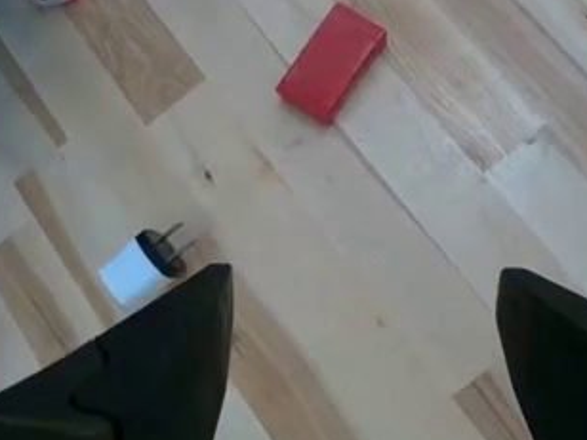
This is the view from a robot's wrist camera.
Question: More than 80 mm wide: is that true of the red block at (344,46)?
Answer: no

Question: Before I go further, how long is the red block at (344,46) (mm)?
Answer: 62

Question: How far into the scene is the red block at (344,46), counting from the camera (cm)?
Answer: 34.5

